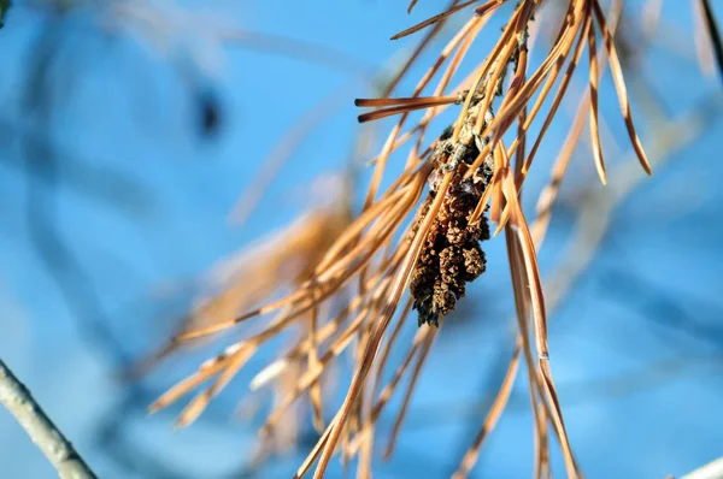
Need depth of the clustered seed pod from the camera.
The depth is 17.9 cm.
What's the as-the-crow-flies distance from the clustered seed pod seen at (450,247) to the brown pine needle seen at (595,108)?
3.6 cm
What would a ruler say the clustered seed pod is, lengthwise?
2.6 cm end to end.
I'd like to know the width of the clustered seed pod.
My estimate is 1.2 cm.
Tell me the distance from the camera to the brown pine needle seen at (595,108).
19.2 cm.
